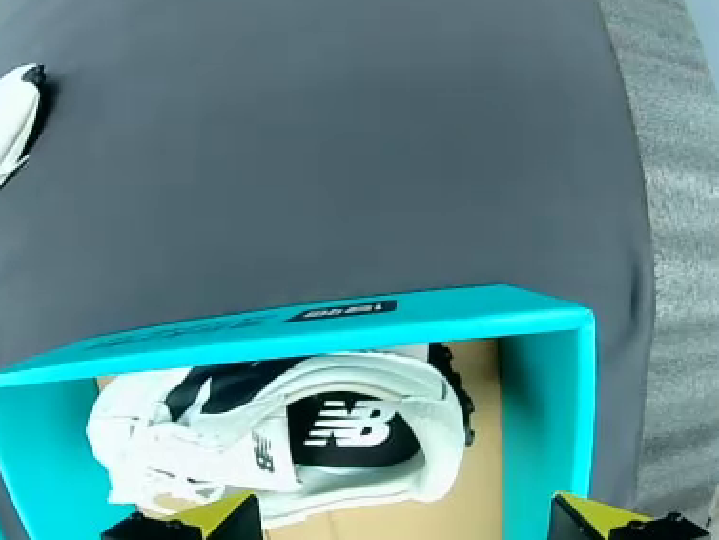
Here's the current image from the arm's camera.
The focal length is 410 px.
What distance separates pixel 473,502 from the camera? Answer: That's 0.274 meters.
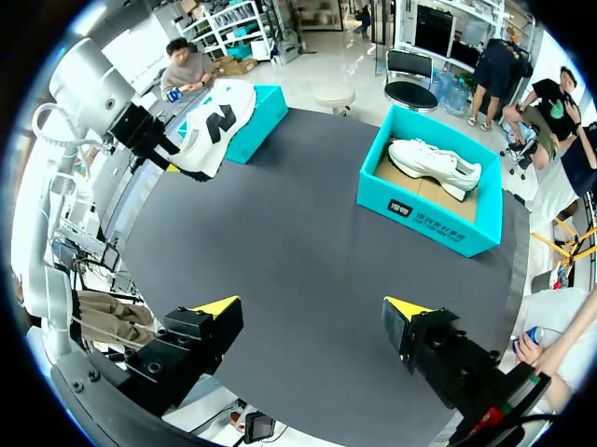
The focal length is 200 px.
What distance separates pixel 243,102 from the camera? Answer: That's 0.374 meters.
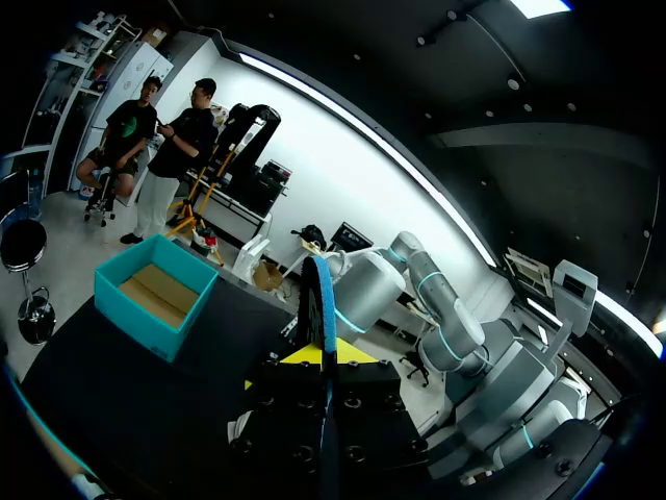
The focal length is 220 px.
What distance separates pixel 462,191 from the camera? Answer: That's 3.043 meters.
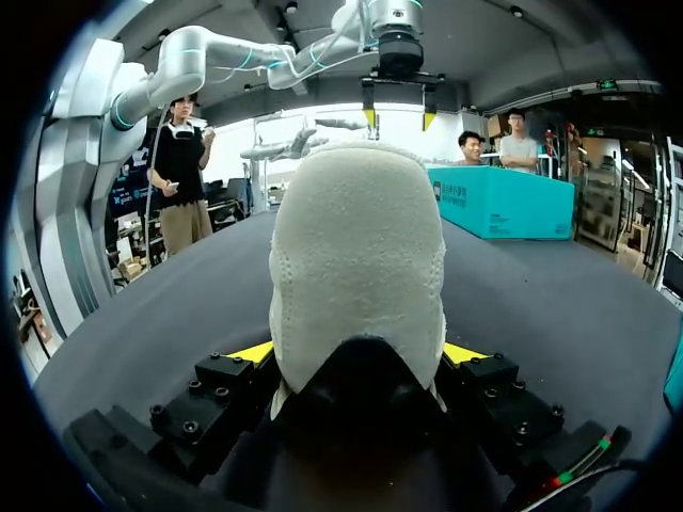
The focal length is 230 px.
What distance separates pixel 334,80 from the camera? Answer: That's 3.653 meters.
